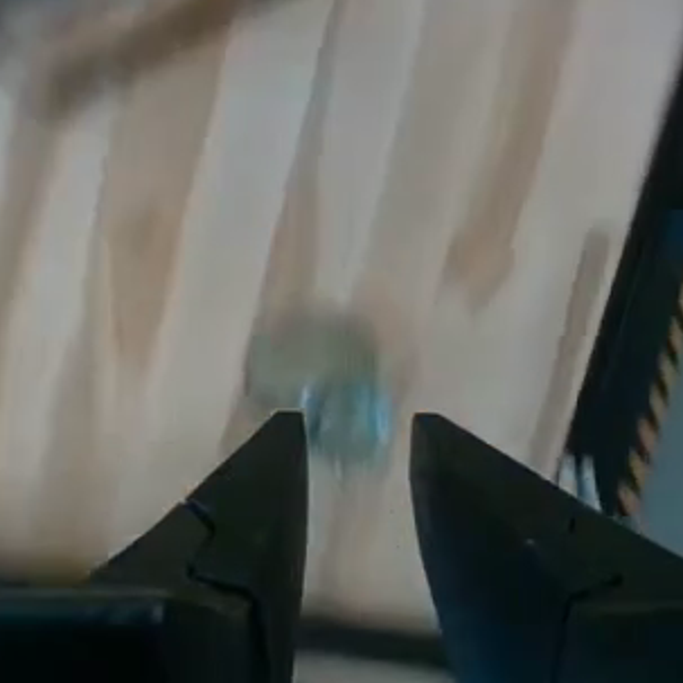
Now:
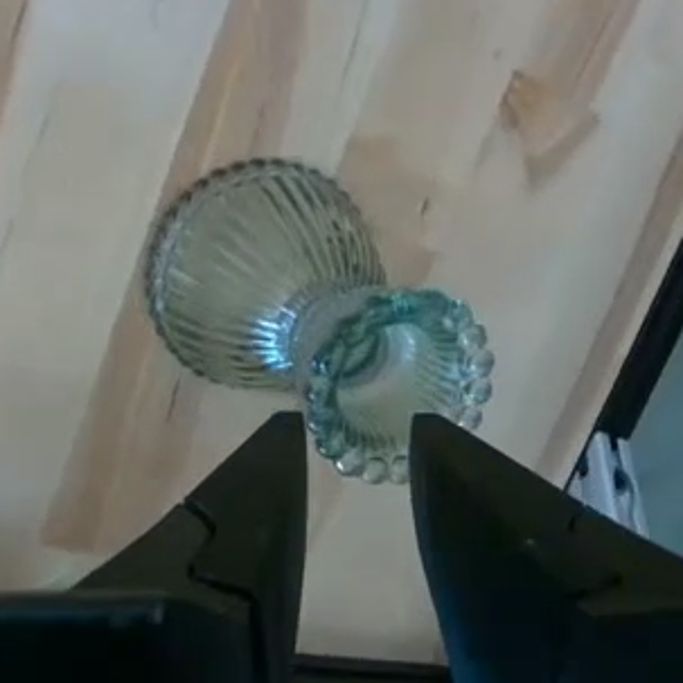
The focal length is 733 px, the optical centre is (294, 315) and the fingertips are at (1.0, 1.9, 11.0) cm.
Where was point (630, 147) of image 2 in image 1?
[544, 273]
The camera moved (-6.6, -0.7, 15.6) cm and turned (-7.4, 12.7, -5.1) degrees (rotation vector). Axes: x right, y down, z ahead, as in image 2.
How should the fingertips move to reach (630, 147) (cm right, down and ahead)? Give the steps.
In image 1: (544, 273)
Lens distortion: small
With the camera's turn undone = (544, 273) rotated by (7.4, -12.7, 5.1) degrees = (382, 196)
Disparity in x = 382 - 630 = -248 px
Pixels from centre = 382 - 294 = 88 px
Depth = (focal length * move right - pixels from centre * move ahead) / disparity = (733 * (-6.6) - 88 * 15.6) / (-248) = (-4837.8 - 1372.8) / (-248) = -6210.6 / (-248) = 25.0 cm
Right of the camera = (x - centre x) * depth / focal length = (630 - 294) * 25.0 / 733 = 11.5 cm
Down from the camera = (y - centre y) * depth / focal length = (147 - 315) * 25.0 / 733 = -5.7 cm
Offset = (right, down, depth) - fingertips = (11.5, -5.7, 25.0) - (1.0, 1.9, 11.0) = (10.5, -7.6, 14.0) cm
Would the fingertips close on that exact spot? no
